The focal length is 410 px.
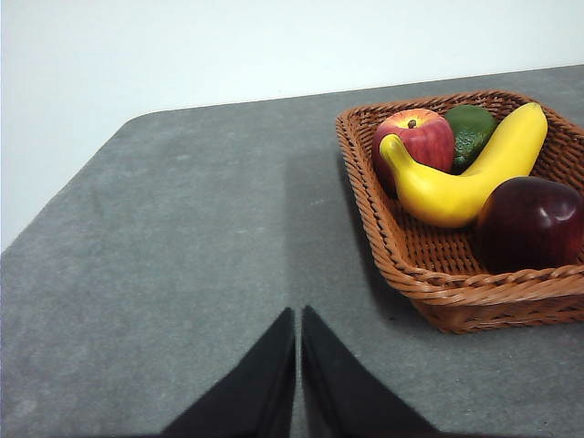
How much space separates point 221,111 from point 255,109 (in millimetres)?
57

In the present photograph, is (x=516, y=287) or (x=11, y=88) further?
(x=11, y=88)

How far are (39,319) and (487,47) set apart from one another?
0.720 m

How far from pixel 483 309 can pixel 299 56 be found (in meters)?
0.553

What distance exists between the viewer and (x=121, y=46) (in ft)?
2.126

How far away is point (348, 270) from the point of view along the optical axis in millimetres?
315

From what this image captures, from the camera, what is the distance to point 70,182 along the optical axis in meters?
0.494

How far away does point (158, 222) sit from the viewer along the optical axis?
1.311ft

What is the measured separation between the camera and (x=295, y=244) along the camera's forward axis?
35.0 cm

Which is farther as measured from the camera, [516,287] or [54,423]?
[54,423]

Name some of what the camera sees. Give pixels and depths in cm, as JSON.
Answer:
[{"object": "banana", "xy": [464, 178], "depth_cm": 30.6}, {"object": "red apple", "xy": [415, 141], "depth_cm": 33.5}, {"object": "plum", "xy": [531, 222], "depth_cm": 24.7}, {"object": "green fruit", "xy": [473, 128], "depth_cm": 37.7}]

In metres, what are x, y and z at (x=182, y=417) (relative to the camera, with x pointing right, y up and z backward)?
(-0.020, -0.034, -0.072)

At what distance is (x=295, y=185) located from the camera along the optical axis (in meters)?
0.437

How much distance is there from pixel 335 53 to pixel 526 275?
55.5 centimetres

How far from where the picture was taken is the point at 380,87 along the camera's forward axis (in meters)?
0.706

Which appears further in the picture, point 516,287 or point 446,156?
point 446,156

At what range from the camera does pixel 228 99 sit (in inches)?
27.56

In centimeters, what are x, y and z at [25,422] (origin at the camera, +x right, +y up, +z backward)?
(-15.4, -11.4, -23.2)
